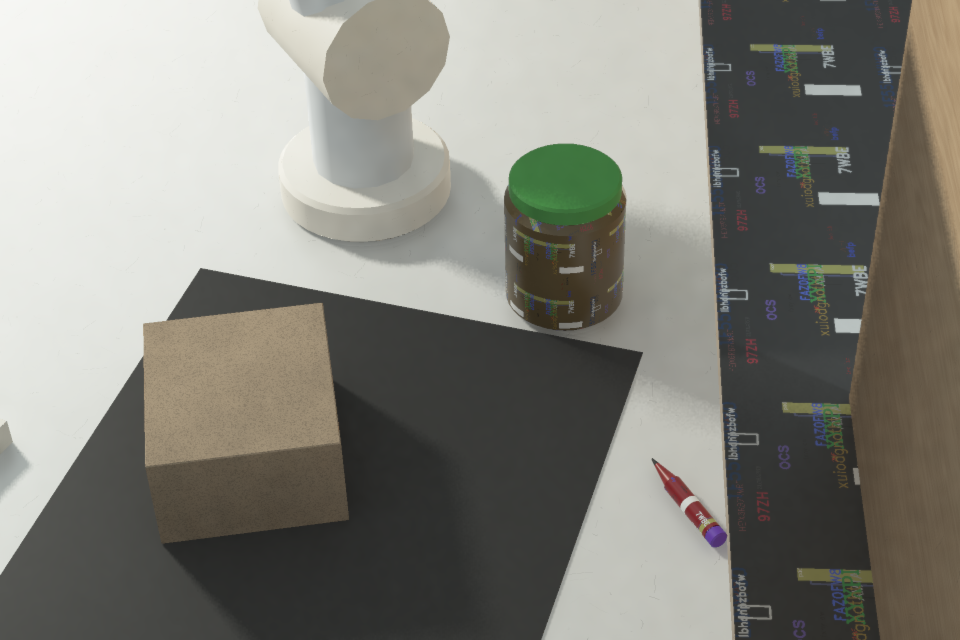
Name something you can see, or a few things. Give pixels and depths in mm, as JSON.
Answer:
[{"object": "marker", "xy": [691, 507], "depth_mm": 1208}, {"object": "jar", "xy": [564, 236], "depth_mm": 1290}]

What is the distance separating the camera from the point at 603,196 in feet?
4.23

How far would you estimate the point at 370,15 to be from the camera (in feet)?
4.31

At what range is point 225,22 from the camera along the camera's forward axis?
5.541 ft

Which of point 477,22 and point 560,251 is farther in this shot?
point 477,22

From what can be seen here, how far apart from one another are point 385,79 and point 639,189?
0.25 meters

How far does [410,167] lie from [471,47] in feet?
0.77

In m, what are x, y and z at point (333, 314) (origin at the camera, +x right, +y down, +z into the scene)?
(-0.112, -0.004, 1.377)

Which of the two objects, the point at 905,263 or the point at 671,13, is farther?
the point at 905,263

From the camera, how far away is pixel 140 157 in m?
1.53

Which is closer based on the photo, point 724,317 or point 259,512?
point 259,512

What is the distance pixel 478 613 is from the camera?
3.802 ft

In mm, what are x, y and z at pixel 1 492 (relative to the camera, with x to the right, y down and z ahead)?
(-332, 120, 1249)

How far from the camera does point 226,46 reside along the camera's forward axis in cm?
165.9

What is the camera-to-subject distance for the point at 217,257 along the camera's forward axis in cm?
143.3

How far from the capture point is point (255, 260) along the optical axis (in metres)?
1.43

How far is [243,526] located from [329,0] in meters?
0.39

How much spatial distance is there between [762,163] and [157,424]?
1.65 m
